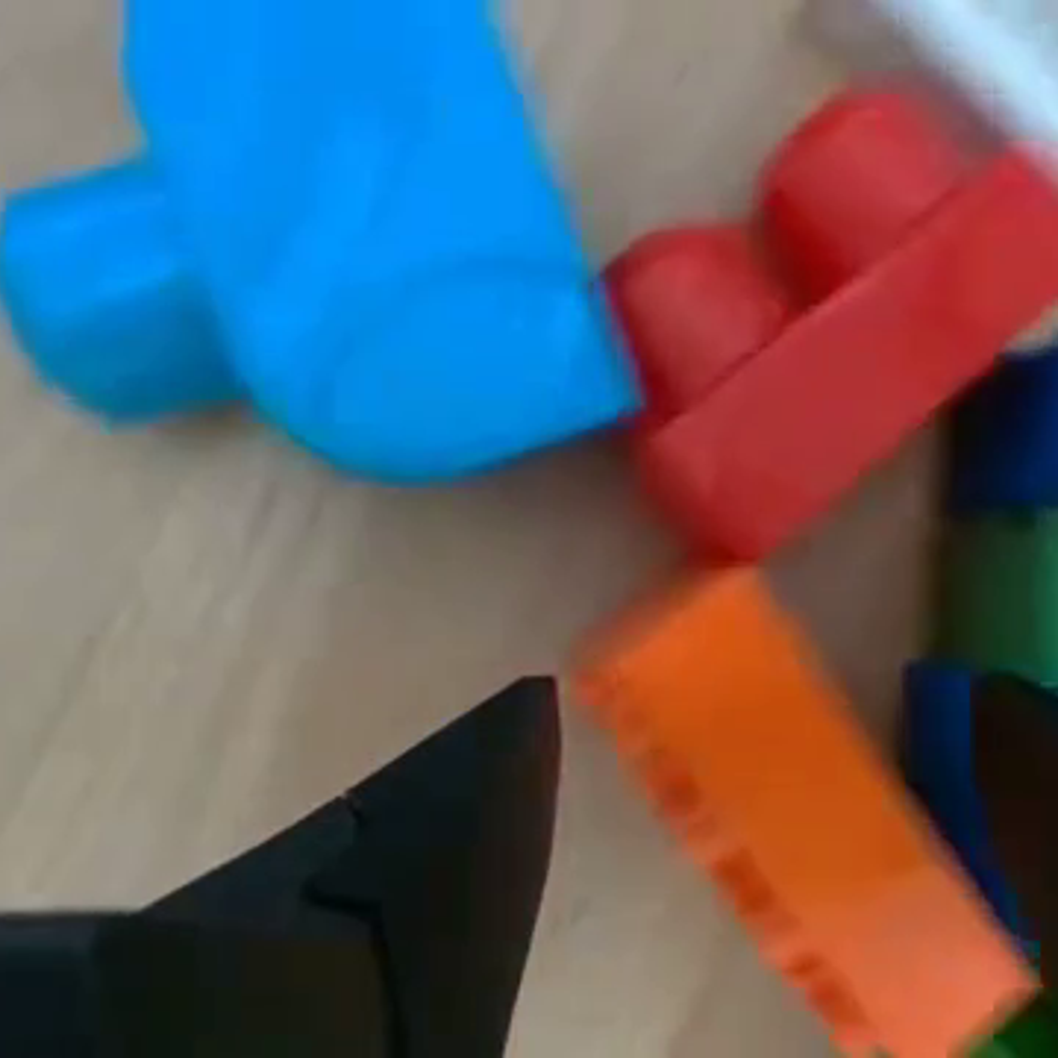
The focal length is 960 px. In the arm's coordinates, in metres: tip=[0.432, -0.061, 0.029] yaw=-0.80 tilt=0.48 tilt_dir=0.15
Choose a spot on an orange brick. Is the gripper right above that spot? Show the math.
Orange brick: at (797, 809)
Where the gripper would land: (759, 704)
Offset right in the image ≈ 0.004 m
Offset up in the image ≈ -0.013 m
Image right, in the arm's axes = (cos(yaw), sin(yaw)) = (cos(-0.80), sin(-0.80)) = (0.697, -0.717)
Image up, in the arm's axes = (-sin(yaw), cos(yaw)) = (0.717, 0.697)
Move = offset right × image right + offset up × image up = 0.004 × (0.697, -0.717) + (-0.013) × (0.717, 0.697) = (-0.007, -0.012) m
New position = tip + move = (0.432, -0.061) + (-0.007, -0.012) = (0.425, -0.073) m
Distance to move = √((-0.007)² + (-0.012)²) = 0.014 m
Lined up (within 0.02 m)? 0.014 < 0.02, so yes
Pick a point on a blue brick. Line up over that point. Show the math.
Blue brick: at (327, 251)
Where the gripper would land: (759, 704)
Offset right in the image ≈ -0.047 m
Offset up in the image ≈ 0.049 m
Image right, in the arm's axes = (cos(yaw), sin(yaw)) = (cos(-0.80), sin(-0.80)) = (0.697, -0.717)
Image up, in the arm's axes = (-sin(yaw), cos(yaw)) = (0.717, 0.697)
Move = offset right × image right + offset up × image up = -0.047 × (0.697, -0.717) + 0.049 × (0.717, 0.697) = (0.002, 0.068) m
New position = tip + move = (0.432, -0.061) + (0.002, 0.068) = (0.434, 0.007) m
Distance to move = √(0.002² + 0.068²) = 0.068 m
Lined up before moving (within 0.02 m)? 0.068 ≥ 0.02, so no
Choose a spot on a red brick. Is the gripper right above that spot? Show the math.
Red brick: at (856, 310)
Where the gripper would land: (759, 704)
Offset right in the image ≈ 0.013 m
Offset up in the image ≈ 0.047 m
Image right, in the arm's axes = (cos(yaw), sin(yaw)) = (cos(-0.80), sin(-0.80)) = (0.697, -0.717)
Image up, in the arm's axes = (-sin(yaw), cos(yaw)) = (0.717, 0.697)
Move = offset right × image right + offset up × image up = 0.013 × (0.697, -0.717) + 0.047 × (0.717, 0.697) = (0.043, 0.023) m
New position = tip + move = (0.432, -0.061) + (0.043, 0.023) = (0.475, -0.038) m
Distance to move = √(0.043² + 0.023²) = 0.049 m
Lined up (within 0.02 m)? 0.049 ≥ 0.02, so no
